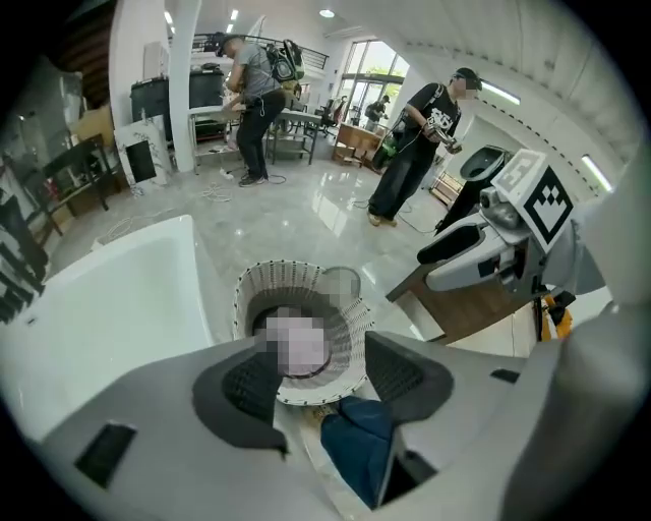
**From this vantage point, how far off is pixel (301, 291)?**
0.606 meters

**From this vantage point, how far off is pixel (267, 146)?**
1.928 meters

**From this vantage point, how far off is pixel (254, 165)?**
1.373 meters

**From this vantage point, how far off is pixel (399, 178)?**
1.204 meters

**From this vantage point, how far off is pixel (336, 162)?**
2.689 meters

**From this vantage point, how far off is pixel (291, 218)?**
1.280 meters

